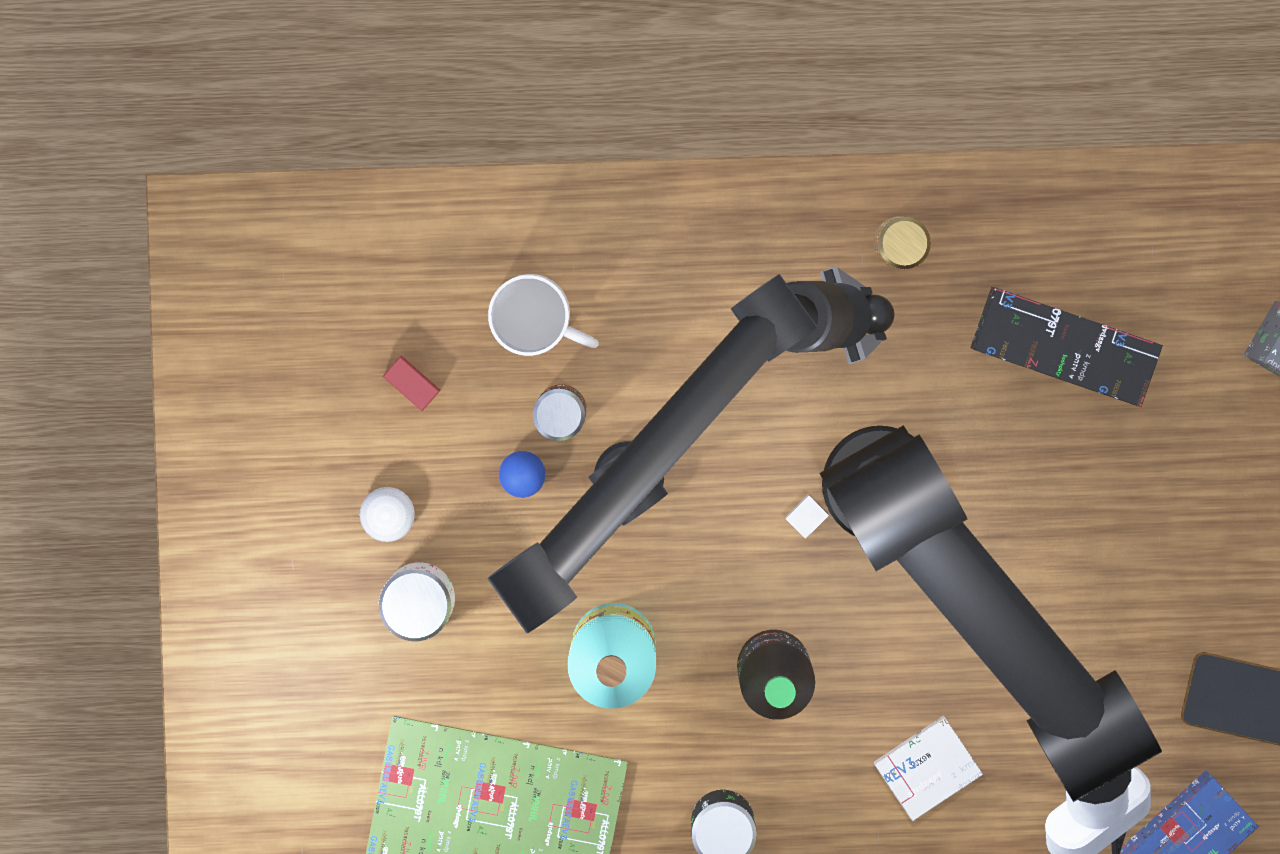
Measured in 3D, the distance from the can at (559, 412) to the ball at (522, 474) is twelve centimetres.
The camera is separated from the can at (559, 412) by five hundred thirty-four centimetres.
The ball at (522, 474) is at a depth of five hundred forty-three centimetres.
Edge to edge, the can at (559, 412) spans six centimetres.
